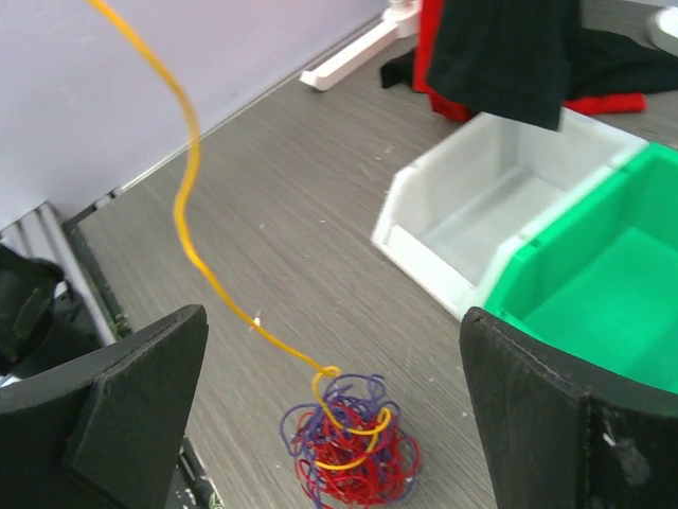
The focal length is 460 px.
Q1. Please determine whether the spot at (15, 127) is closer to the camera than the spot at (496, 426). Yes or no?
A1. no

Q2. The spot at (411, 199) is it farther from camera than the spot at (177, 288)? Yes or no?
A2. no

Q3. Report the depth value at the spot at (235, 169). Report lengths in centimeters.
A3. 57.8 cm

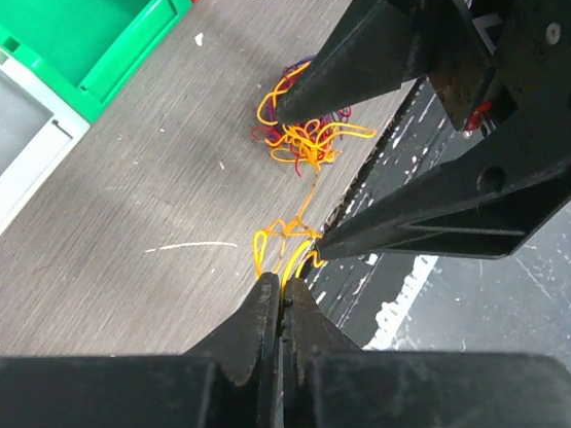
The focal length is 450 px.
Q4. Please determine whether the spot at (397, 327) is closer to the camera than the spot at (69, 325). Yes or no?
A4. no

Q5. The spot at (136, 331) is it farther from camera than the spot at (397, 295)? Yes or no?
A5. no

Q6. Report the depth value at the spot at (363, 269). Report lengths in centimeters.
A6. 45.7 cm

